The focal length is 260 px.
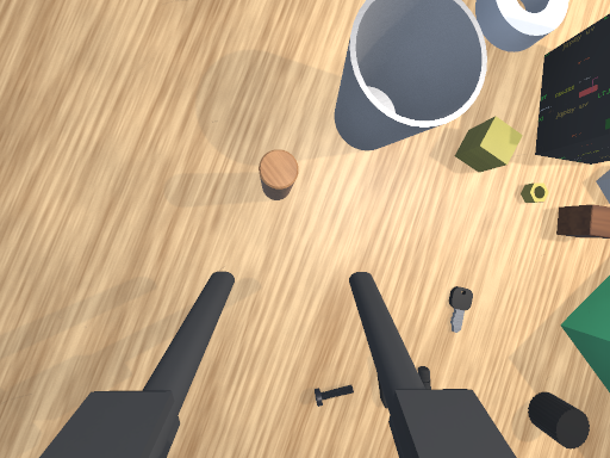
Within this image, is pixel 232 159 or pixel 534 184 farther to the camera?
pixel 534 184

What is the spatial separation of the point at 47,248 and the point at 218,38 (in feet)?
0.63

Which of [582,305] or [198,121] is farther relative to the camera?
[582,305]

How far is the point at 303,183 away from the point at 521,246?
198mm

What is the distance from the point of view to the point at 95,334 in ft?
0.58

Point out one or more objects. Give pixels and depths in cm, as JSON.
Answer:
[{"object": "nut", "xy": [537, 191], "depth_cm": 22.2}, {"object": "cup", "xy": [408, 69], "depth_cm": 17.6}, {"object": "block", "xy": [584, 221], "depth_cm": 20.8}, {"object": "cube", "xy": [489, 144], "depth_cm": 19.0}, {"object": "key", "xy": [459, 305], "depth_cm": 21.1}, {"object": "bolt", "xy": [332, 394], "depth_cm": 19.2}]

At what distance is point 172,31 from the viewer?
0.19 metres

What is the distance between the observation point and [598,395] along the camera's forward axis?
0.23 meters

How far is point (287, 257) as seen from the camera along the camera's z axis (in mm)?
196

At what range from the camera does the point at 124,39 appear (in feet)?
0.59

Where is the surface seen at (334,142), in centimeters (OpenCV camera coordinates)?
(2.3, -6.8, 20.1)

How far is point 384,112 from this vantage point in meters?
0.13

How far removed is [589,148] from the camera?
0.20 metres

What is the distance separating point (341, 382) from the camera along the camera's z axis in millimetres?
201

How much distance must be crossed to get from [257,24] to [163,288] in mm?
208

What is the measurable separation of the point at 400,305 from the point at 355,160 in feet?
0.40

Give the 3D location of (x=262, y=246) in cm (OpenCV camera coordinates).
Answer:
(-3.2, 1.3, 19.4)

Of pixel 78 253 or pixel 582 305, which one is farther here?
pixel 582 305
